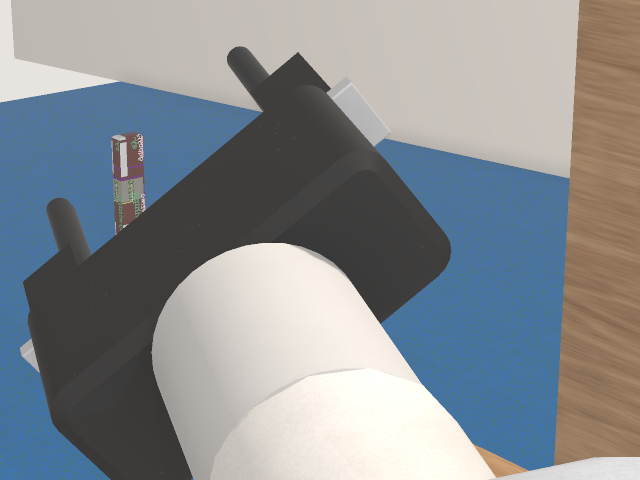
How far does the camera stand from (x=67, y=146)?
4208 mm

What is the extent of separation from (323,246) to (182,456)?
0.210 ft

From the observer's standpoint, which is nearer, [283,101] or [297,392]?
[297,392]

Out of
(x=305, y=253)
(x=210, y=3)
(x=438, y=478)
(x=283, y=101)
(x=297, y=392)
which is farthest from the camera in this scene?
(x=210, y=3)

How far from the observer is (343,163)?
378mm

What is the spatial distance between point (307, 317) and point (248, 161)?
8.0 cm

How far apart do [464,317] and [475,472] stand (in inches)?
109.64

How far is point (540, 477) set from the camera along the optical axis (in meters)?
0.269

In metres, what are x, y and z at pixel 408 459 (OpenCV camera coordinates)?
(0.016, 0.039, 0.285)

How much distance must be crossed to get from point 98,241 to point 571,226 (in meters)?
2.622

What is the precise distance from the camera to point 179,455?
39.5cm

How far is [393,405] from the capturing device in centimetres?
30.3

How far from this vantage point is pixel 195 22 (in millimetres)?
4638

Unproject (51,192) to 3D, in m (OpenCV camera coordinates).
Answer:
(-0.645, -0.114, 3.822)

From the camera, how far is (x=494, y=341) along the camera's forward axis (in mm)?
2948

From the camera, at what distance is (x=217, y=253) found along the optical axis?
383 millimetres

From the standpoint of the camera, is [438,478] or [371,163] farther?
[371,163]

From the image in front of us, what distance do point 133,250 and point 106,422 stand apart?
0.050 meters

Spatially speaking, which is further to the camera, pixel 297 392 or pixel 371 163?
pixel 371 163

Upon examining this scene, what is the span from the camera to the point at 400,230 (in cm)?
38.7

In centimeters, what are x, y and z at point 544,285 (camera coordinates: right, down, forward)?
(45.6, 9.2, 322.6)

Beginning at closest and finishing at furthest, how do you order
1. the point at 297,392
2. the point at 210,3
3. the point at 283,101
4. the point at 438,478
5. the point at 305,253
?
1. the point at 438,478
2. the point at 297,392
3. the point at 305,253
4. the point at 283,101
5. the point at 210,3

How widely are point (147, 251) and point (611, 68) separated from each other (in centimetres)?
53.4
